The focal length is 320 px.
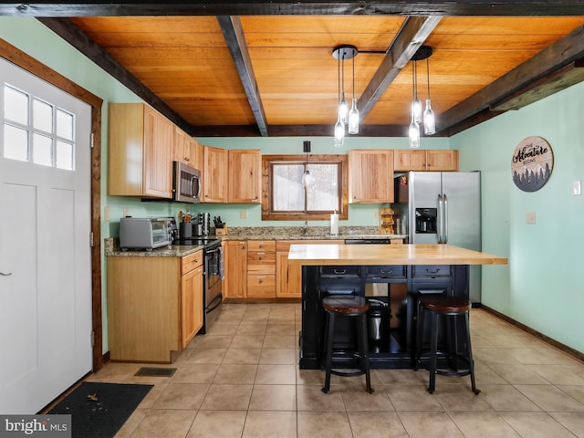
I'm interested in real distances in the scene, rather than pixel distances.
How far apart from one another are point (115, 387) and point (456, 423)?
2.24 m

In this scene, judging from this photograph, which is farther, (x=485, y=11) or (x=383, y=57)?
(x=383, y=57)

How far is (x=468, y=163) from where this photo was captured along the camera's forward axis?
4.39m

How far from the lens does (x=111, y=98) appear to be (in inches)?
107

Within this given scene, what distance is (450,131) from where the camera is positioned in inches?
187

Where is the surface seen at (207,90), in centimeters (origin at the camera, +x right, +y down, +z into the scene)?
(-89, -135, 339)

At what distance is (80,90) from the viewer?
7.55 feet

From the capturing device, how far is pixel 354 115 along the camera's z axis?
2361 mm

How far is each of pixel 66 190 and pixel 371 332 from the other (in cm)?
253

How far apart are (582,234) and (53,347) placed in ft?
13.4

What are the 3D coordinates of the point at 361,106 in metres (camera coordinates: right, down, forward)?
(0.78, -1.26, 3.60)

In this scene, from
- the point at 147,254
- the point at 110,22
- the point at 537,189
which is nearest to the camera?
the point at 110,22

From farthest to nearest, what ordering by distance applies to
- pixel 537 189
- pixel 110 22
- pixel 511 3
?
pixel 537 189
pixel 110 22
pixel 511 3

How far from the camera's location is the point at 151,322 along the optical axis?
8.65ft

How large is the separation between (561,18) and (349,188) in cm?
293

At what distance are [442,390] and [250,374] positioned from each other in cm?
137

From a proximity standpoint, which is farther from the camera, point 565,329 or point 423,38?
point 565,329

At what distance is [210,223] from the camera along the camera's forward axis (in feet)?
15.7

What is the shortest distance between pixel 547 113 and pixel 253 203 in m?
3.52

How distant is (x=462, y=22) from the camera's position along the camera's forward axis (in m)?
2.18

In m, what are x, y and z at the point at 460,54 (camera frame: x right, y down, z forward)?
(1.39, -1.36, 2.66)

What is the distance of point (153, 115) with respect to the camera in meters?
2.84

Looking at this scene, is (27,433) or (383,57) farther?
(383,57)
